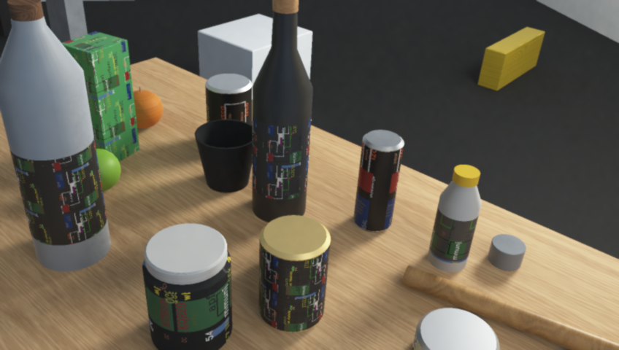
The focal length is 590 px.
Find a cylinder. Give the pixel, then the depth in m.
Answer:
[506, 252], 0.738 m

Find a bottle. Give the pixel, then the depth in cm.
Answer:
[455, 221], 70.2 cm

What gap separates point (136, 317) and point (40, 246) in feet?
0.497

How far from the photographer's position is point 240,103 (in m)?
0.923

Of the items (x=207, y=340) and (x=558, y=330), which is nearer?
(x=207, y=340)

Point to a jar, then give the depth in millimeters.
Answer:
(188,288), 551 millimeters

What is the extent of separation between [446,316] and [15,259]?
0.514 meters

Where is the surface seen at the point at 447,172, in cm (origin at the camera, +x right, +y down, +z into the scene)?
(53.9, -1.0, 231.3)

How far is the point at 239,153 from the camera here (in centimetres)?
82.4

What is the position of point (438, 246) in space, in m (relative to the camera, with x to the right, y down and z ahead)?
(0.160, 0.088, 0.732)

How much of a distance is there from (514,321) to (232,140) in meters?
0.473

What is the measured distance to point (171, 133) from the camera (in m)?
1.008

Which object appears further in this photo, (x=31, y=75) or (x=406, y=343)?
(x=406, y=343)

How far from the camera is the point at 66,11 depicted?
2.333 m

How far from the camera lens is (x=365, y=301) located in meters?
0.690

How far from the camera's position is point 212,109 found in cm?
92.9

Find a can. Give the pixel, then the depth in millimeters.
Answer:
[293, 273], 593 millimeters

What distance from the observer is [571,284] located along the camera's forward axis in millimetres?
735

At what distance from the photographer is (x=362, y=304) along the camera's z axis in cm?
68.6

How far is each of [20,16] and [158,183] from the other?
35.3 cm

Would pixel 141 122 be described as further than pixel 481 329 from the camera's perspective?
Yes
